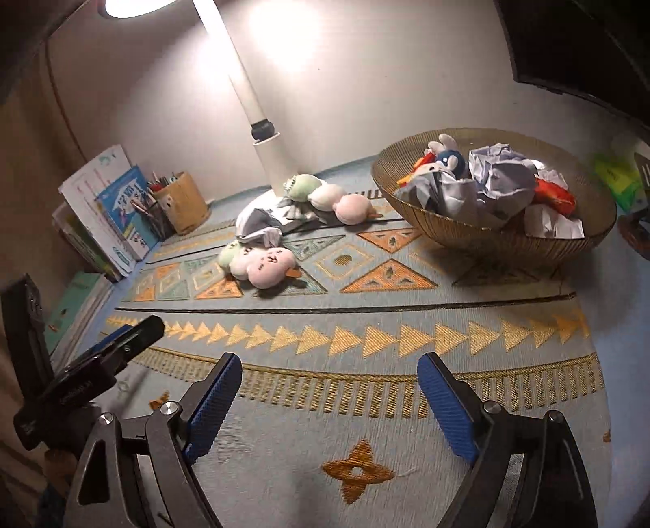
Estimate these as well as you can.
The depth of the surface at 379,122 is 32.8 cm.
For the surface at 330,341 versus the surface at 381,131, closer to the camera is the surface at 330,341.
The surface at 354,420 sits 14.5 cm from the camera.
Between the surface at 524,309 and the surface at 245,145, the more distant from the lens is the surface at 245,145.
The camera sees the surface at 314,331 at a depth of 20.6 cm.
